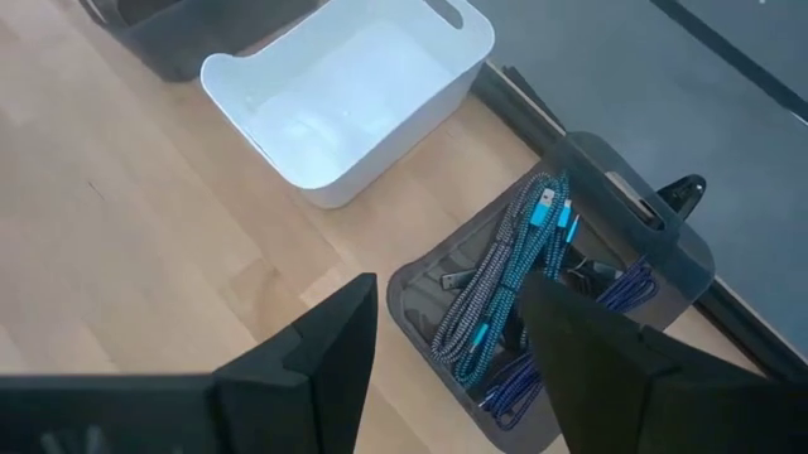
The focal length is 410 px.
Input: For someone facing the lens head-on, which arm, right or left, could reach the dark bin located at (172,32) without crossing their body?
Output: right
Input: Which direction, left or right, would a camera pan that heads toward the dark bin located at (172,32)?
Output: left
